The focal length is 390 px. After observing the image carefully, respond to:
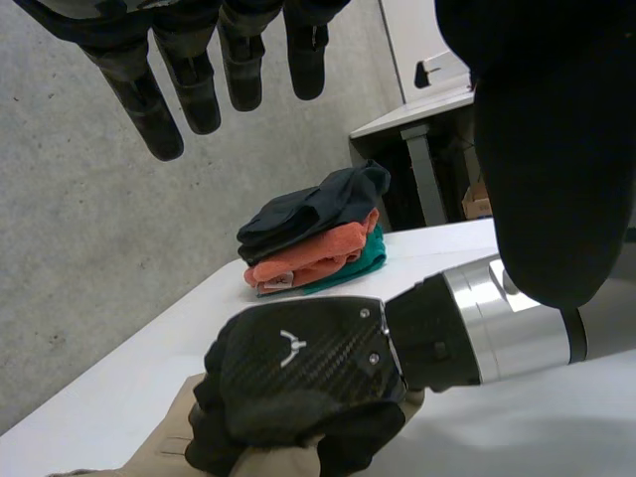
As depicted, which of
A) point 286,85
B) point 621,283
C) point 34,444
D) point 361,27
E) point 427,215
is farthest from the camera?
point 361,27

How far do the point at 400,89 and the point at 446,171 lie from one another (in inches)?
35.44

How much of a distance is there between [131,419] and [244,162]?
77.7 cm

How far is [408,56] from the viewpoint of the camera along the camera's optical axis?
231.4cm

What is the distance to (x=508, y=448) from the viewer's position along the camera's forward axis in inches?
11.07

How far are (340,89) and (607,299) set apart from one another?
68.29 inches

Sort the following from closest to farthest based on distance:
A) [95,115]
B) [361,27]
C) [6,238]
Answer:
1. [6,238]
2. [95,115]
3. [361,27]

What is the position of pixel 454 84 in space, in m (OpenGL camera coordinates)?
(0.744, 0.861, -2.128)

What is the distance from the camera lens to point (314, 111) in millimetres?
1526

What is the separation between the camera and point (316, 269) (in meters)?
0.634

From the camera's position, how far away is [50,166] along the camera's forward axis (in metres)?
0.655

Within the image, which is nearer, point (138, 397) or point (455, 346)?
point (455, 346)

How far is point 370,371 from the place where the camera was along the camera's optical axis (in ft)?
0.653

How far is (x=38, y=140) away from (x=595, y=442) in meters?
0.819

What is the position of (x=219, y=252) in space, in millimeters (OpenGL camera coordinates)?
(-250, -28, -977)

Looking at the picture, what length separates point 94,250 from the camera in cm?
70.3

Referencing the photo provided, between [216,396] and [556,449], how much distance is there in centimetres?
23.9

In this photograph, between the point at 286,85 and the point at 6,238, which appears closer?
the point at 6,238

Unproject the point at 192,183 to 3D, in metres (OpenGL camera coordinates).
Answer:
(-0.302, 0.139, -0.928)

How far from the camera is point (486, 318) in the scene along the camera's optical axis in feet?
0.662

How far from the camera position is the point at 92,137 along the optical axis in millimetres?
727

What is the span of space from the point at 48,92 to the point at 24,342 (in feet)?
1.373
